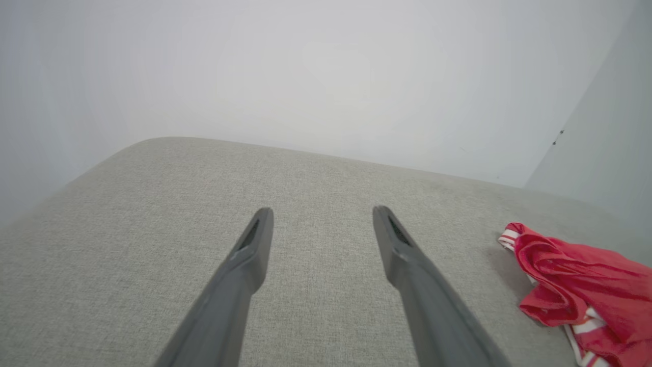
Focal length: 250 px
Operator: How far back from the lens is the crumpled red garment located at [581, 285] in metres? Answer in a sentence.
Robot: The crumpled red garment located at [581, 285] is at a depth of 0.236 meters.
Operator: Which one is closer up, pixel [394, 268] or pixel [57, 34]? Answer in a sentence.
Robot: Checking pixel [394, 268] against pixel [57, 34], the one with less depth is pixel [394, 268].
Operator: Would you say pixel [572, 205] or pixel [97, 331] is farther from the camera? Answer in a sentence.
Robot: Of the pair pixel [572, 205] and pixel [97, 331], the one farther out is pixel [572, 205].
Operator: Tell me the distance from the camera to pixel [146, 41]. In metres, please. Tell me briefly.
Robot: Pixel [146, 41] lies at roughly 0.556 meters from the camera.
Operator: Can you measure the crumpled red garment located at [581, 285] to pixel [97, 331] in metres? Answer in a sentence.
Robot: The direct distance between the crumpled red garment located at [581, 285] and pixel [97, 331] works out to 0.431 meters.
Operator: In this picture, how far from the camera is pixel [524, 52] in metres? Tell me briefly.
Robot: The depth of pixel [524, 52] is 0.595 meters.
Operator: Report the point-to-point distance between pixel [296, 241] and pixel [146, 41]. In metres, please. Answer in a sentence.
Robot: A straight line from pixel [296, 241] to pixel [146, 41] would be 0.593 meters long.
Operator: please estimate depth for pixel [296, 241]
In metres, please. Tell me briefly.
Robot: The camera sees pixel [296, 241] at a depth of 0.278 meters.
